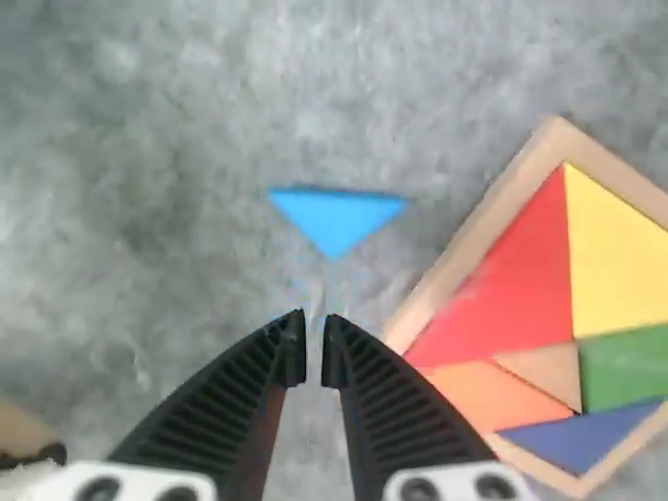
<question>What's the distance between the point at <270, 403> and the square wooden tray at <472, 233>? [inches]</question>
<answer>Close to 3.8 inches.</answer>
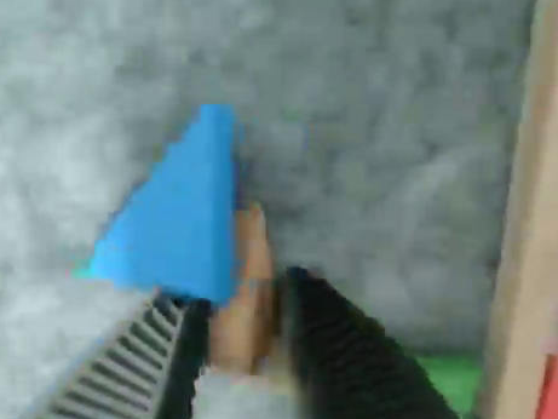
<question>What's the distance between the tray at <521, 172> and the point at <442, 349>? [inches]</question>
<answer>Close to 1.8 inches.</answer>
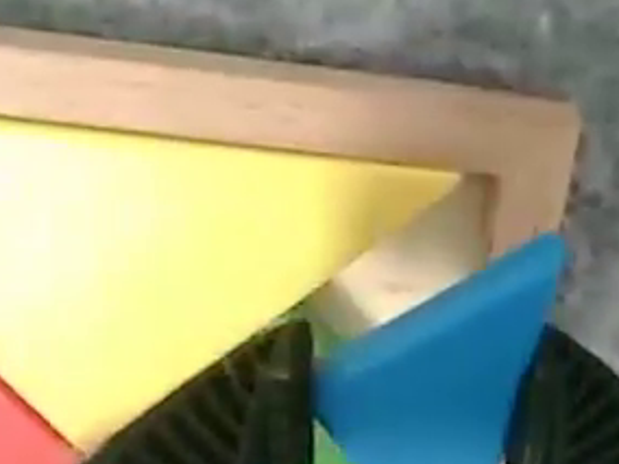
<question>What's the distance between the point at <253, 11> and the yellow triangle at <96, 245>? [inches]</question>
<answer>Close to 1.5 inches.</answer>
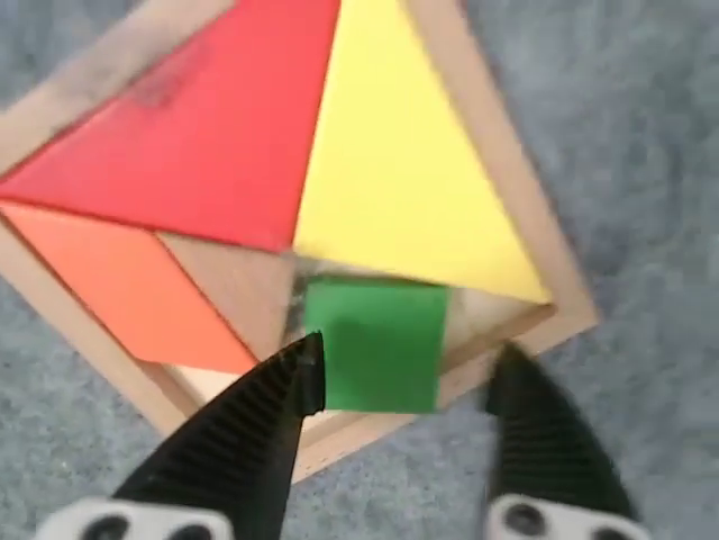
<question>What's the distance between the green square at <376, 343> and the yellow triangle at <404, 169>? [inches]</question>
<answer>Close to 1.8 inches.</answer>
